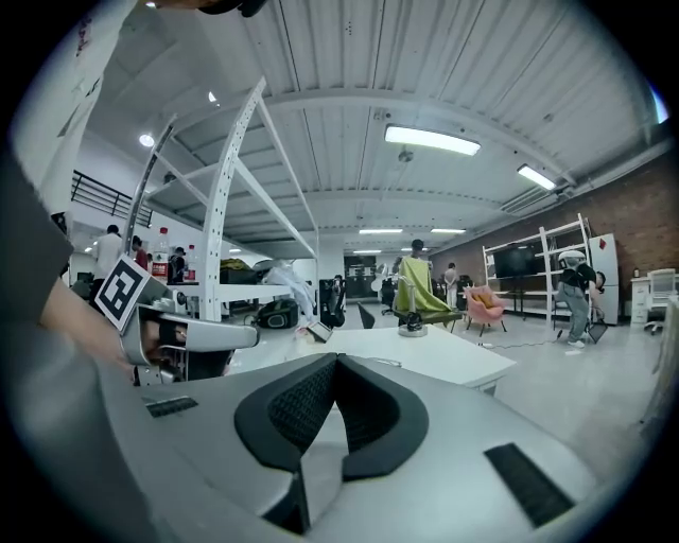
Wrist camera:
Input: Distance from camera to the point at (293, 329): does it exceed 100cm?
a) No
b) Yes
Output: b
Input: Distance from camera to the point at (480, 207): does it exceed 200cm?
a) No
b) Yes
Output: b
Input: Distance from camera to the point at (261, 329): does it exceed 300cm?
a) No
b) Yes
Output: a
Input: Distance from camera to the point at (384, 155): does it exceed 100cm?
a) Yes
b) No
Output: a
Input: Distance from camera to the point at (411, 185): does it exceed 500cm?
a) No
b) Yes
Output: a
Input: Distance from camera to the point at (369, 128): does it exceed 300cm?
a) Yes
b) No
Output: b
